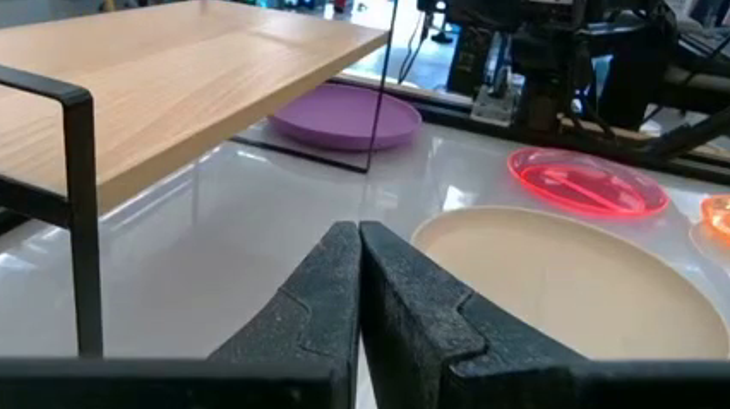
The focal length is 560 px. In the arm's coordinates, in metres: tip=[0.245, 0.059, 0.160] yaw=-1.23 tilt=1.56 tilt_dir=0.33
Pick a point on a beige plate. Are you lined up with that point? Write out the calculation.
Beige plate: pixel (585, 286)
Spot straight below the gripper: below the image
Error right in the image ≈ 0.223 m
Error up in the image ≈ 0.266 m
Image right, in the arm's axes = (cos(yaw), sin(yaw)) = (cos(-1.23), sin(-1.23)) = (0.334, -0.942)
Image up, in the arm's axes = (-sin(yaw), cos(yaw)) = (0.942, 0.334)
Move = error right * image right + error up * image up = 0.223 * (0.334, -0.942) + 0.266 * (0.942, 0.334) = (0.325, -0.121) m
Target = tip + move = (0.245, 0.059) + (0.325, -0.121) = (0.570, -0.062) m
Length of the move = sqrt(0.325^2 + (-0.121)^2) = 0.347 m
Lined up (within 0.02 m)? 0.347 >= 0.02, so no
